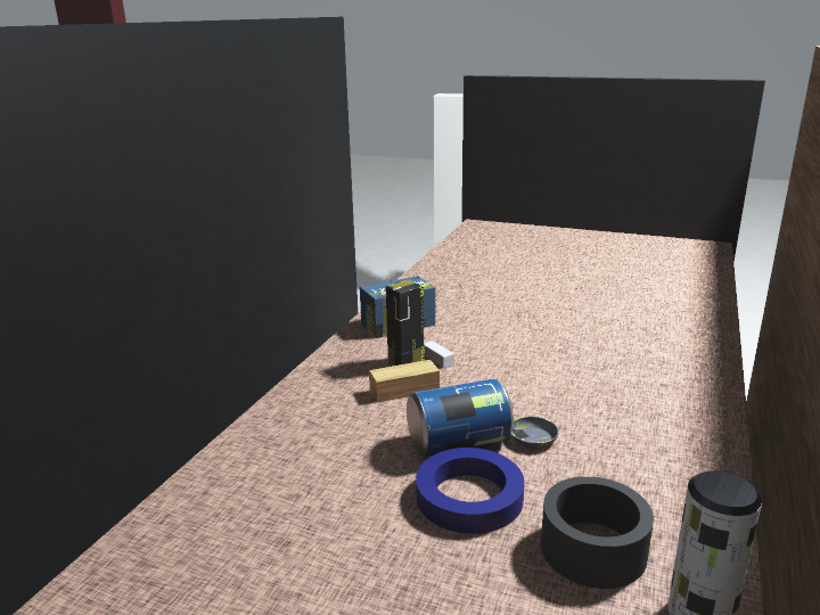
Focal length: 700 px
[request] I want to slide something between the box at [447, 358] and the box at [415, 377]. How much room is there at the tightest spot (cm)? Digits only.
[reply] 3.8
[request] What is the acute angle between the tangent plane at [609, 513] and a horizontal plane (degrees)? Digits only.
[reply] 90
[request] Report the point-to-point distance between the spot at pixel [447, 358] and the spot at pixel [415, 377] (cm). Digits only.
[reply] 9.3
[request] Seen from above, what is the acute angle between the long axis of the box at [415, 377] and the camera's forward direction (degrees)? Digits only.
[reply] 71
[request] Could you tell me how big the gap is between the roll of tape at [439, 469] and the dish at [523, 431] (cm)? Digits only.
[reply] 5.2
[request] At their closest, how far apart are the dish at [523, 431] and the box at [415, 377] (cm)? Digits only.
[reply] 13.2
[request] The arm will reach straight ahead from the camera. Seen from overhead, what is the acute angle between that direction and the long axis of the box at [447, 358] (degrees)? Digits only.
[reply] 34
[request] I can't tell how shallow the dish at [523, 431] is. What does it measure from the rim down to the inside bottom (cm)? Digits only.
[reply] 1.1
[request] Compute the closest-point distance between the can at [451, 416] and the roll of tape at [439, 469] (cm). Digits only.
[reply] 0.7
